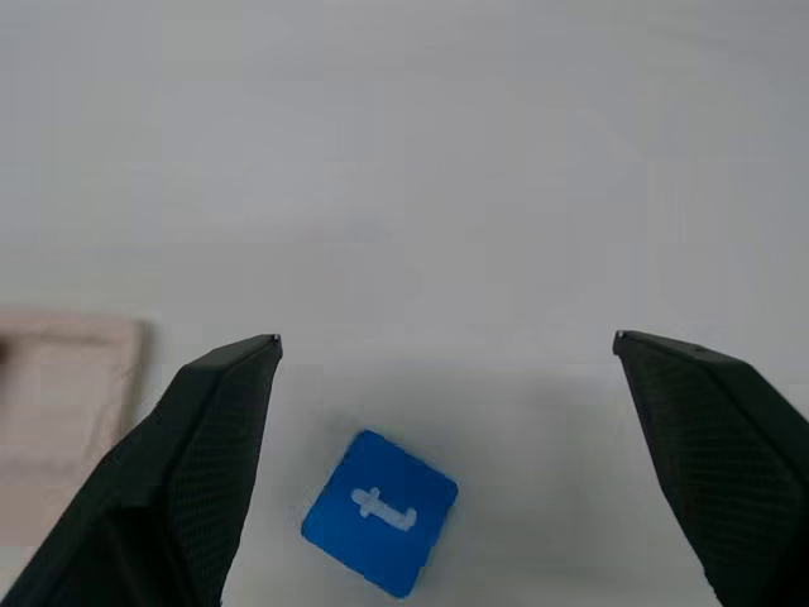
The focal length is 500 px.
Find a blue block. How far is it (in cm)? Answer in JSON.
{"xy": [381, 511], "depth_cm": 12.4}
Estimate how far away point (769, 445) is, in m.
0.06
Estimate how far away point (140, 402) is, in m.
0.14
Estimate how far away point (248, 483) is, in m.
0.08
